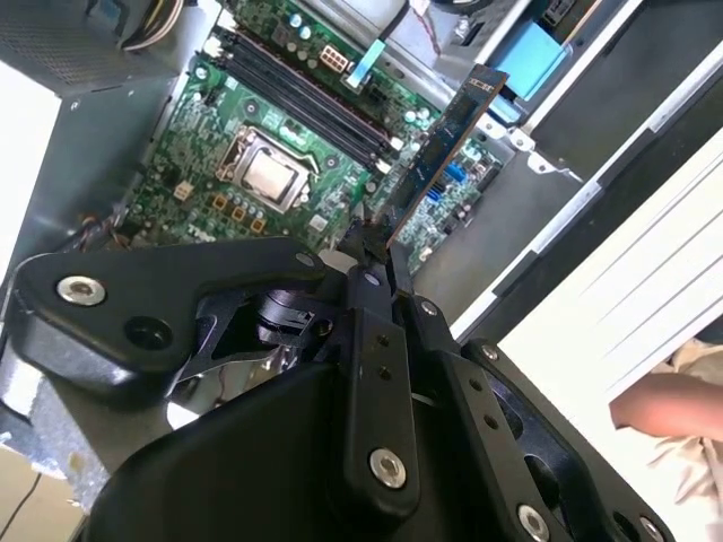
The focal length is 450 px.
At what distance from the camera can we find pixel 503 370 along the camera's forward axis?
109 mm

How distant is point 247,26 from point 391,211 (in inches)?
9.44

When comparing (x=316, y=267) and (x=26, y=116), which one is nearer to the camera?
(x=316, y=267)

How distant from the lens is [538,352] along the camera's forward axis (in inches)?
18.70

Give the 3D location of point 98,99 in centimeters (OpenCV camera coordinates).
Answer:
(-14.7, -9.6, 24.8)

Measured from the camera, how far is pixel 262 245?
4.13 inches

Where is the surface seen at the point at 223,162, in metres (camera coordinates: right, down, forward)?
(-0.113, -0.089, 0.366)

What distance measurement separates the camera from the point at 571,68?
0.676ft

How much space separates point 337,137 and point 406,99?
2.39 inches

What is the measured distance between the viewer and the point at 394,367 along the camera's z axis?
0.09 meters

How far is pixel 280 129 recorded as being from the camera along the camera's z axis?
13.88 inches

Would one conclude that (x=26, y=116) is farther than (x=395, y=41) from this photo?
No

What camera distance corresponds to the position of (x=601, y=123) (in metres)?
0.27

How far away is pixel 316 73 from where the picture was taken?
33.2 cm

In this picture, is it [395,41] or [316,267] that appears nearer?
[316,267]

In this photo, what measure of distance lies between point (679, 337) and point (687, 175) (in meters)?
0.19

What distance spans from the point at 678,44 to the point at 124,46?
0.35 m
